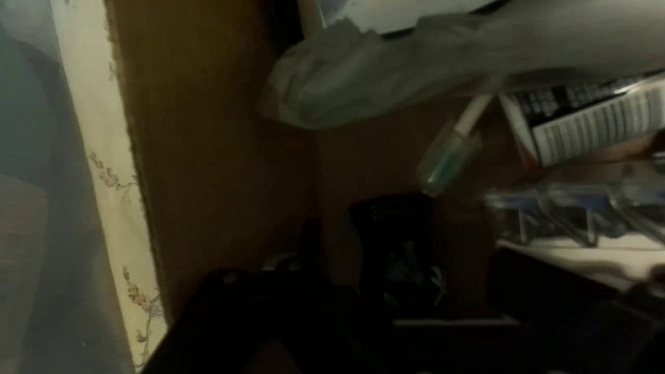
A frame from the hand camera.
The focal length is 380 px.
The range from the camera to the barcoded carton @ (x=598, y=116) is 10.7 centimeters.
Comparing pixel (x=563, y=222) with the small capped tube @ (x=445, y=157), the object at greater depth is the small capped tube @ (x=445, y=157).
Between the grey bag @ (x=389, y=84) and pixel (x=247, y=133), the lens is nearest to the grey bag @ (x=389, y=84).
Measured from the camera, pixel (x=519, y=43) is 10.1 centimeters away.
